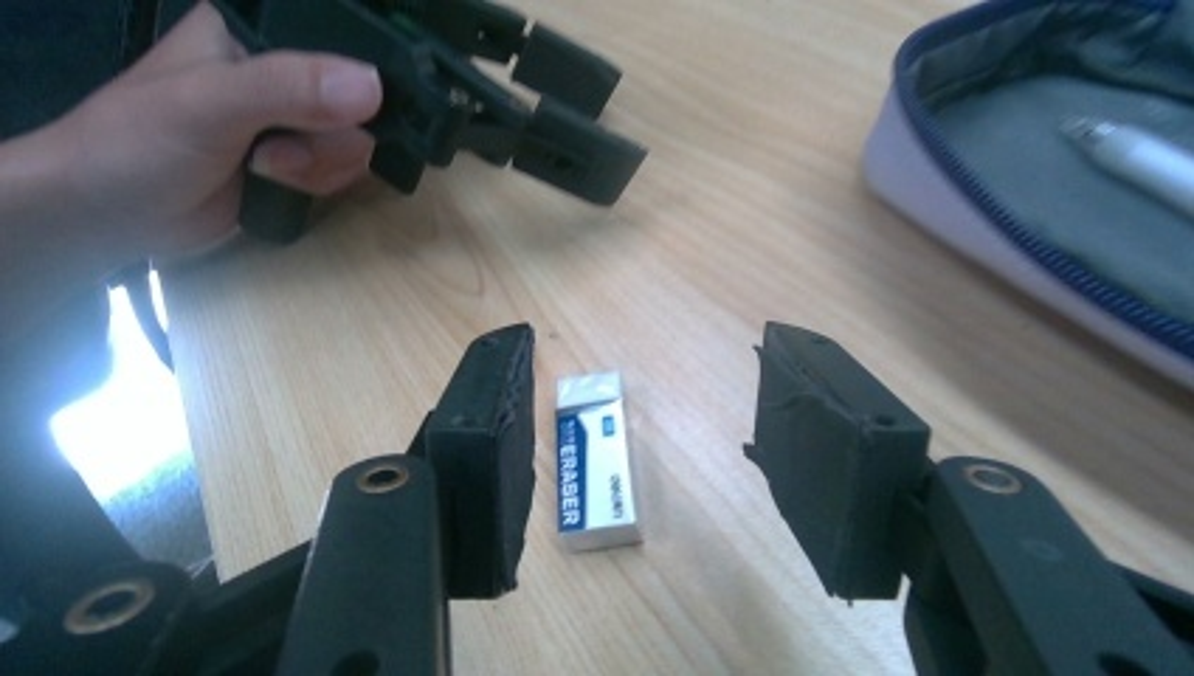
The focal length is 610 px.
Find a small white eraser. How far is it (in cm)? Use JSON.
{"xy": [598, 457], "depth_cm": 14.5}
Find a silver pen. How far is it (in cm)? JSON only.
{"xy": [1125, 150], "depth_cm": 17.2}
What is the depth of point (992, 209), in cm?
13.7
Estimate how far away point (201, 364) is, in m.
0.209
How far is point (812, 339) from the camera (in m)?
0.095
